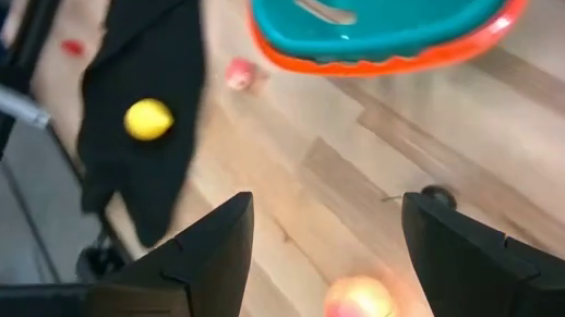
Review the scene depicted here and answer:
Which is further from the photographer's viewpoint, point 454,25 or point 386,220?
point 386,220

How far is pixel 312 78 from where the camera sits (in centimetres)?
31.7

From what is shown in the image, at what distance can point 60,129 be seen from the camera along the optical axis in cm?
58.2

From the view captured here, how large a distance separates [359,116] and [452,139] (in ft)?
0.245

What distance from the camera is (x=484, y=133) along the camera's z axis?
0.771 ft

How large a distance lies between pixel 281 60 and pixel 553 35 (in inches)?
6.91

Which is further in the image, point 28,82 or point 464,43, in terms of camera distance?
point 28,82

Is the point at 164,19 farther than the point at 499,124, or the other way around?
the point at 164,19

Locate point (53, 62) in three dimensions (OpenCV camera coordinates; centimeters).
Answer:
(-38.1, -16.1, 60.8)

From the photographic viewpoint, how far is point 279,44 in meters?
0.225

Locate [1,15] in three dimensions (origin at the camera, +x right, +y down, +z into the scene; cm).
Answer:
(-59.2, -30.2, 77.2)

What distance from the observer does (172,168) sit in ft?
1.326

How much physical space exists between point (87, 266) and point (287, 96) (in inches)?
11.84

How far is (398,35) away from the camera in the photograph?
0.596ft

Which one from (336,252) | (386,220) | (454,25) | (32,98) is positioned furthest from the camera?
(32,98)

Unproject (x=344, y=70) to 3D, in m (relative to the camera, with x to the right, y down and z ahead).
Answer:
(0.037, -0.053, 0.212)

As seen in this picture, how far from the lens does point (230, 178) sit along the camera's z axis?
367 millimetres

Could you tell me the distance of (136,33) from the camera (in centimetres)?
42.6

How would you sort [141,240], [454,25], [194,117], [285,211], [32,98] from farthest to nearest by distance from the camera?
[32,98], [141,240], [194,117], [285,211], [454,25]

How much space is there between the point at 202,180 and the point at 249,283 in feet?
0.392

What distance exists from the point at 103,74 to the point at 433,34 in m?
0.419

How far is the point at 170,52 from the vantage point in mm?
408

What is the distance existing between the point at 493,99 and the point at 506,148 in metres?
0.034
